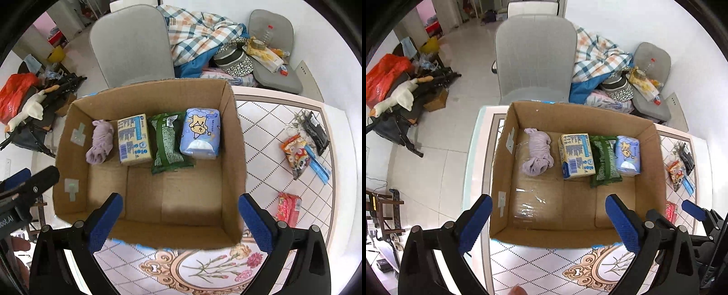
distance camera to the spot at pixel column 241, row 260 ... 8.6 inches
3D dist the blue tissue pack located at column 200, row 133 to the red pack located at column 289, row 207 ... 9.7 inches
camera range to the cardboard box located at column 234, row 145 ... 7.5 inches
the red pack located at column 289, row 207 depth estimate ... 8.2 inches
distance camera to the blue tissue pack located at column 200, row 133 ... 9.7 inches
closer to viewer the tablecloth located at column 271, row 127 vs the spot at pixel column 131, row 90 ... The spot at pixel column 131, row 90
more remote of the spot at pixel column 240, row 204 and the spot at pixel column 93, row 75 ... The spot at pixel column 93, row 75
